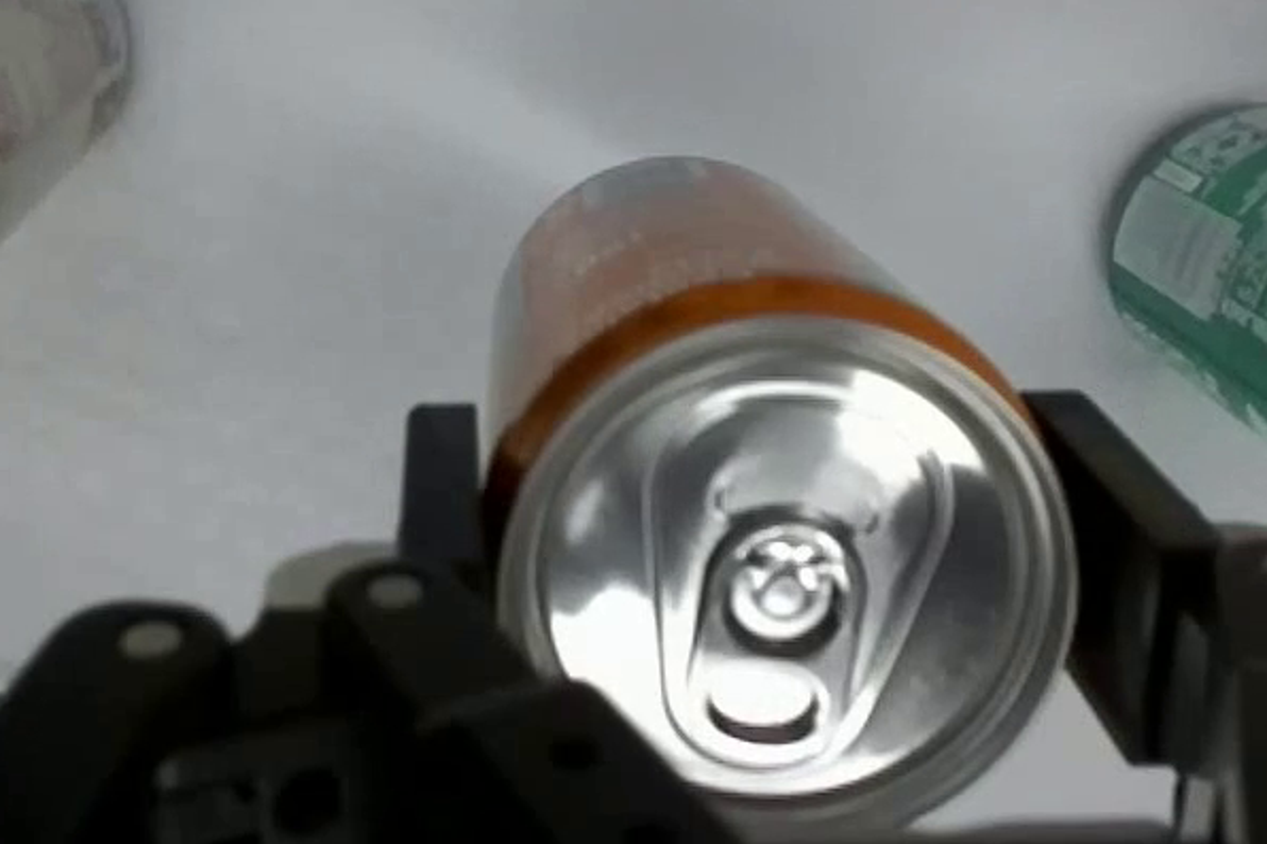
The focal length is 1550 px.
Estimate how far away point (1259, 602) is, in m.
0.117
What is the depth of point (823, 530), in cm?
14.5
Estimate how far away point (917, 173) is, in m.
0.312
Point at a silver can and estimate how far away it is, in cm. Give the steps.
Location: (785, 551)
Opposite edges: (596, 387), (1021, 730)
Size in pixels = sqrt((1021 - 596)^2 + (730 - 387)^2) = 546 px
True size ≈ 5.2 cm
Depth = focal length * true size / size in pixels = 1550 * 5.2 / 546 = 14.8 cm
